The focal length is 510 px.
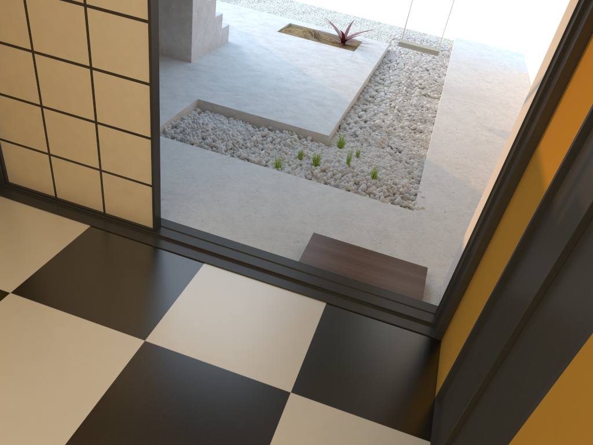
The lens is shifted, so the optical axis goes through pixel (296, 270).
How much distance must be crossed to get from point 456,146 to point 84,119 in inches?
132

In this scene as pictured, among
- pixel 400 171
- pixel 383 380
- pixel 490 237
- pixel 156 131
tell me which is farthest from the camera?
pixel 400 171

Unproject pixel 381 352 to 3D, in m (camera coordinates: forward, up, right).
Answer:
(2.35, -0.38, 0.39)

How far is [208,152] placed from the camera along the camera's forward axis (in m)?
3.85

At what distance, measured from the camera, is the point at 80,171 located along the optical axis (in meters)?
2.68

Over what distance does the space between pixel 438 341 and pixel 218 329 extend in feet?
3.45

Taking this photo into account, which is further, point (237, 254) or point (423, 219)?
point (423, 219)

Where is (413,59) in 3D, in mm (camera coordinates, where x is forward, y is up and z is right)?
(6720, 2770, 1541)

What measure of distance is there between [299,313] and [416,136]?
294 cm

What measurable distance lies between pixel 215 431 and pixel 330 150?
9.42 feet

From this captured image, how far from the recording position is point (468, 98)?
19.1 feet

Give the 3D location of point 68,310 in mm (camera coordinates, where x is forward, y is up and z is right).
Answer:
(2252, -174, -1006)

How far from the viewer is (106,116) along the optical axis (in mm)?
2433

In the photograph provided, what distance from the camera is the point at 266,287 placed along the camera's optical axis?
2.57m

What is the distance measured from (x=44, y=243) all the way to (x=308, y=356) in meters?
1.45

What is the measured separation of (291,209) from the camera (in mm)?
3418

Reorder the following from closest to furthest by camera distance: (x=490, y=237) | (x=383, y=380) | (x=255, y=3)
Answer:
(x=490, y=237) → (x=383, y=380) → (x=255, y=3)

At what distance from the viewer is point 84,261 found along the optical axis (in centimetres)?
251

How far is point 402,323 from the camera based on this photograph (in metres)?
2.52

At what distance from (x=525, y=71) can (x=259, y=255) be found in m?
6.12

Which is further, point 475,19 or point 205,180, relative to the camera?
point 475,19

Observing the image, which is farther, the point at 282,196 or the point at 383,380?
the point at 282,196

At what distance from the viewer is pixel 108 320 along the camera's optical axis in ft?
7.37
